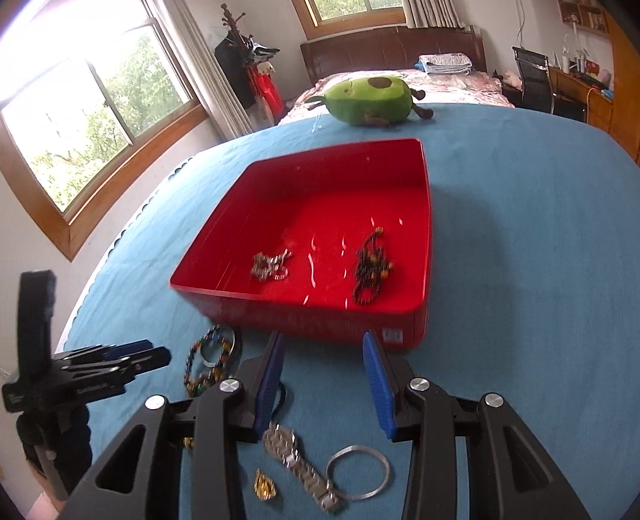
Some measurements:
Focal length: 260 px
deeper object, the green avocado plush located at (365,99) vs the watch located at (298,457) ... green avocado plush
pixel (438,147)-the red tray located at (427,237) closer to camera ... red tray located at (427,237)
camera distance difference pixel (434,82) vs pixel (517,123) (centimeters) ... 116.9
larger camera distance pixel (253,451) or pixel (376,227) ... pixel (376,227)
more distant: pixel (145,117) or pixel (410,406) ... pixel (145,117)
